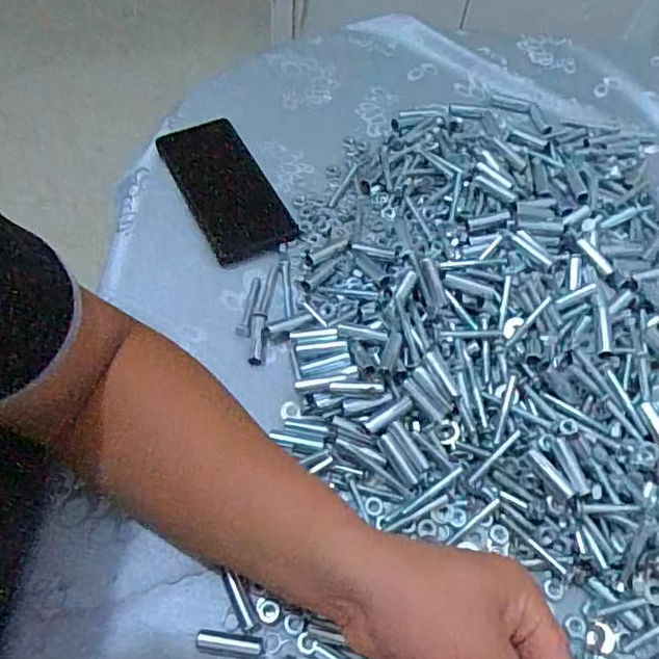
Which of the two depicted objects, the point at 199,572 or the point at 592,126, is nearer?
the point at 199,572

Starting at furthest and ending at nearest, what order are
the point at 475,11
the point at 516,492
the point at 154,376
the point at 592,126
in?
the point at 475,11 > the point at 592,126 > the point at 516,492 > the point at 154,376

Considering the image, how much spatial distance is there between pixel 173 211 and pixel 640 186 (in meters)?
0.44

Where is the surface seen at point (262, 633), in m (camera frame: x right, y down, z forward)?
(-0.041, 0.184, 0.367)

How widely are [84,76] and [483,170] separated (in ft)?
3.77

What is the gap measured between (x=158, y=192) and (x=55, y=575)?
32.6 cm

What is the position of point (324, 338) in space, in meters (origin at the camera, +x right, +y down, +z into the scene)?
(-0.004, 0.007, 0.469)

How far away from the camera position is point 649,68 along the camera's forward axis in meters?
0.71

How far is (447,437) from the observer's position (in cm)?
43.0

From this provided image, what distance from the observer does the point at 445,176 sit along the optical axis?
0.55 metres

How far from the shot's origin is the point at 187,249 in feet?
1.72

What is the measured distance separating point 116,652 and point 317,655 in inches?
4.72

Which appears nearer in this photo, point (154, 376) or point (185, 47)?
point (154, 376)

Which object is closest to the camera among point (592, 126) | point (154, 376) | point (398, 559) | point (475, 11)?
point (398, 559)

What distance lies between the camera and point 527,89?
0.65 m

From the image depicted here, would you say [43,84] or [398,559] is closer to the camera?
[398,559]

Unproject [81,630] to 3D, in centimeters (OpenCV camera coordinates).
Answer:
(-15.0, 18.2, 36.8)

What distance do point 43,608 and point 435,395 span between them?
287mm

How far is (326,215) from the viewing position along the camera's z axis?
0.54 metres

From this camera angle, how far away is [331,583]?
311mm

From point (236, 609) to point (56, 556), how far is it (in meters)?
0.12

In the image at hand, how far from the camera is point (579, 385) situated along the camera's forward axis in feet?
1.46

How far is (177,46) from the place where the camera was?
52.30 inches
